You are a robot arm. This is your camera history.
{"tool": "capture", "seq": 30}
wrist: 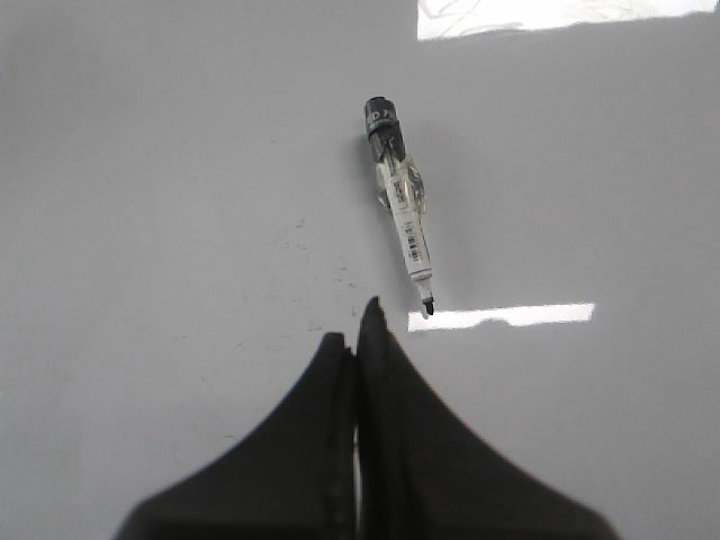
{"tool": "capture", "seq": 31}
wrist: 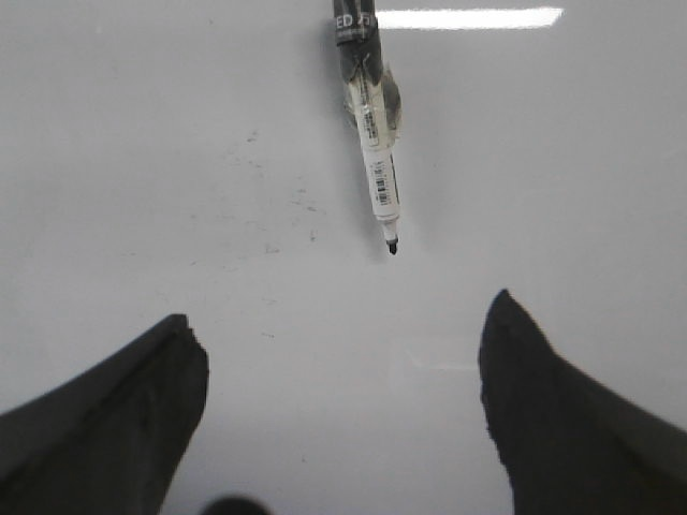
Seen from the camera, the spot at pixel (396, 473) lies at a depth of 370 mm.
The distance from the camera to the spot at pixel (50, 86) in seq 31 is 274 mm.
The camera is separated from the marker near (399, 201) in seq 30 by 306 mm.
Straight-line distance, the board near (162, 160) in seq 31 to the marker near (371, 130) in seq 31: 122 mm.
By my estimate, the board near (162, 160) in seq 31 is 289 mm from the camera.
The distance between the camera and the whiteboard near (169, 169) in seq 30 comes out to 362 mm.
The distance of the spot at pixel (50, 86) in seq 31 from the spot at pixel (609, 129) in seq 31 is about 297 mm.
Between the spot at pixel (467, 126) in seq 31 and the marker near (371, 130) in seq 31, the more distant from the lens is the spot at pixel (467, 126) in seq 31.
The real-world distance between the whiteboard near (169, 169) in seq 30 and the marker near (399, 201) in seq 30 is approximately 159 mm.
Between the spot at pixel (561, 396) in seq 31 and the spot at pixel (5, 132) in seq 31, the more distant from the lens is the spot at pixel (5, 132) in seq 31.
